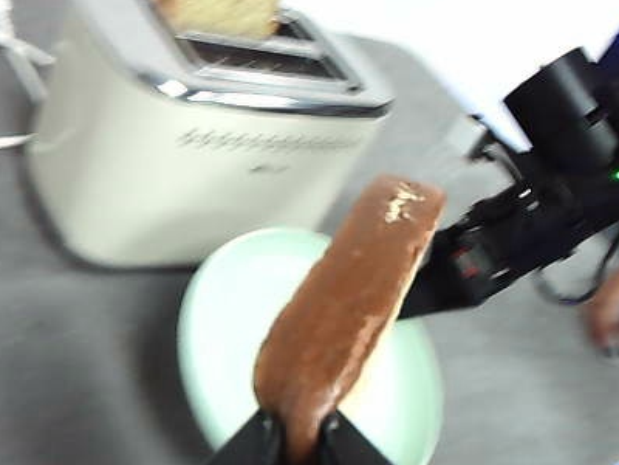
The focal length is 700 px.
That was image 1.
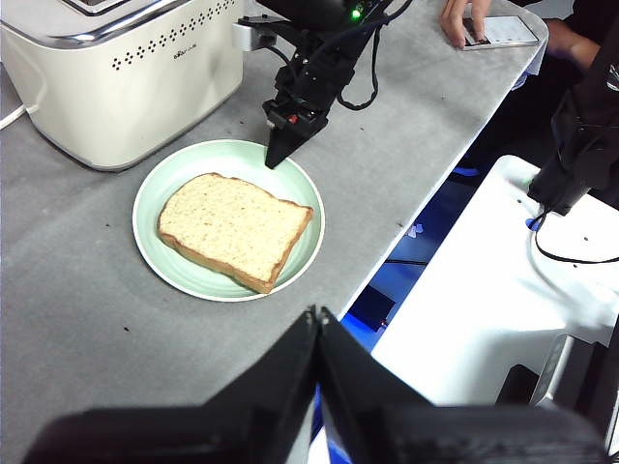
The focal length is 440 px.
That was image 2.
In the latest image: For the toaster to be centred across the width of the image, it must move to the right.
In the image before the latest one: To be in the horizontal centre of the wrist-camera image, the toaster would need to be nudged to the right.
